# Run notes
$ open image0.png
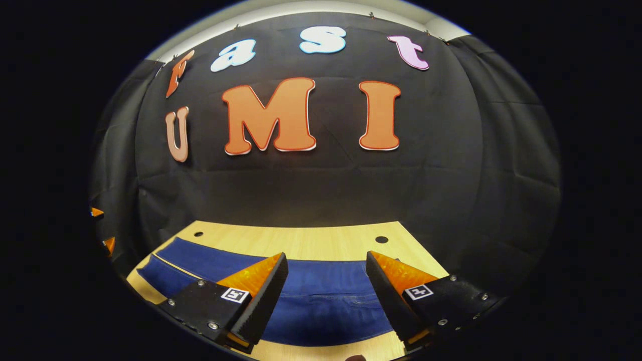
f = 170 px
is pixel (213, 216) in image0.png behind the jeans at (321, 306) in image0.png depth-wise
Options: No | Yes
Yes
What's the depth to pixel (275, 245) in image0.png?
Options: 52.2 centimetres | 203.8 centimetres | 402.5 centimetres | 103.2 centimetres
52.2 centimetres
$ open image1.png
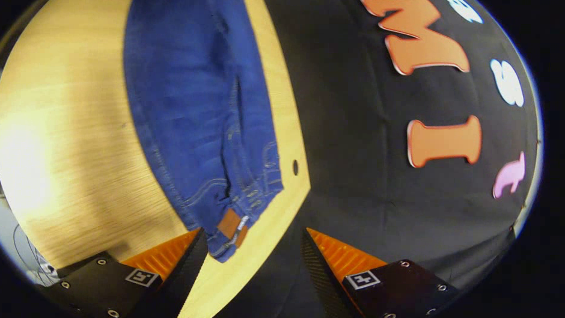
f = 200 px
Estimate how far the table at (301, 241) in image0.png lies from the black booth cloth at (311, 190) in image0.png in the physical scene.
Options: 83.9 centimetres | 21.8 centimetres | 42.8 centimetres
21.8 centimetres
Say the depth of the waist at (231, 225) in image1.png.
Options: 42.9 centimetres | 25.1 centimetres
25.1 centimetres
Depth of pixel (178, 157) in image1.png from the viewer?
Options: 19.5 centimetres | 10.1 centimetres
19.5 centimetres
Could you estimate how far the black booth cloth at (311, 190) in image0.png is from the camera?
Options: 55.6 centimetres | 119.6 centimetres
55.6 centimetres
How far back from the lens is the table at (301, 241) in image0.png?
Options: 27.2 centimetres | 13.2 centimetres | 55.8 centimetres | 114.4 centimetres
55.8 centimetres
